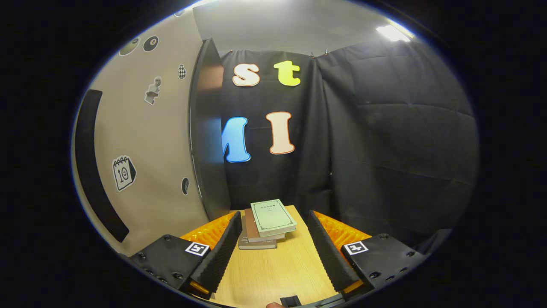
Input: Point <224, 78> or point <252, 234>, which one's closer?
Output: Point <252, 234>
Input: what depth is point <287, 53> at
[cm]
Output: Approx. 18.7 centimeters
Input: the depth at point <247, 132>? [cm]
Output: Approx. 19.7 centimeters
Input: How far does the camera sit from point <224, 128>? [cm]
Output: Approx. 18.8 centimeters
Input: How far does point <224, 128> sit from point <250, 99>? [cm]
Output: Approx. 6.4 centimeters
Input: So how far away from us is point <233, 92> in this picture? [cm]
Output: Approx. 18.4 centimeters
